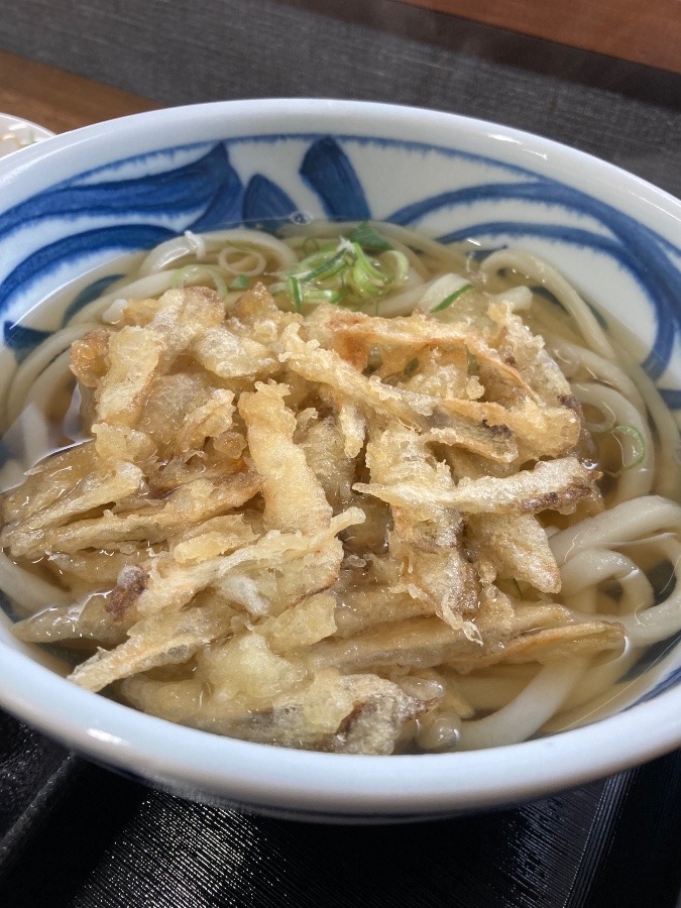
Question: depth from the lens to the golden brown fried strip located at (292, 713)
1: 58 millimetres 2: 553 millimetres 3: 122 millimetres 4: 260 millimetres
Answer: 4

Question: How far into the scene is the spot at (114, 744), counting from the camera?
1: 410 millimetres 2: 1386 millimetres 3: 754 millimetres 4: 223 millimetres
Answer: 4

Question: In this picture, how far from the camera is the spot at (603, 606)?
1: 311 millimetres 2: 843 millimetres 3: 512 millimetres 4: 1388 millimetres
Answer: 1

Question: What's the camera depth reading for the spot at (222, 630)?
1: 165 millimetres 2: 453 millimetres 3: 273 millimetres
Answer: 3

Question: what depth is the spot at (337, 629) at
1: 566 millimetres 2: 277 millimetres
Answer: 2

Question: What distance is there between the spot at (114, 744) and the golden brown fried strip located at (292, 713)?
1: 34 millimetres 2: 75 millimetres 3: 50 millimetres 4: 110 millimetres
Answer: 3

